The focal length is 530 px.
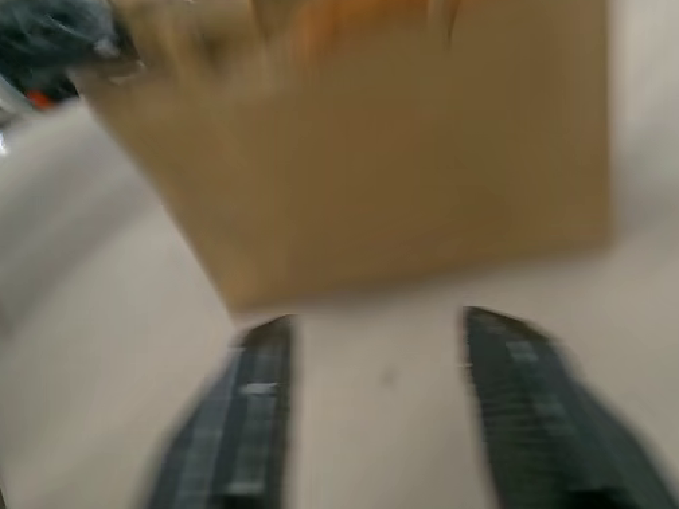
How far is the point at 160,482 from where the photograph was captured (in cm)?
6.0

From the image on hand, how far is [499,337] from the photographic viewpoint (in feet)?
0.27

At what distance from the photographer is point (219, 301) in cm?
30.3

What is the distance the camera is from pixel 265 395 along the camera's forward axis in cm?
7.0

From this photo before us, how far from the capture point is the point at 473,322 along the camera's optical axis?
0.10 m

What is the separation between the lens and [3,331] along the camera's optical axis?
359mm

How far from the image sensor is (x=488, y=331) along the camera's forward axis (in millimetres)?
87

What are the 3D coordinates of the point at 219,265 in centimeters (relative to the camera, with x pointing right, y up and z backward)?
(-6.0, -0.6, -26.5)

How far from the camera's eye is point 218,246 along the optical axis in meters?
0.26

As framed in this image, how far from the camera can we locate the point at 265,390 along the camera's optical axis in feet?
0.23

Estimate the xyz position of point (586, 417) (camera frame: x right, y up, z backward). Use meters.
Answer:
(0.031, -0.020, -0.066)
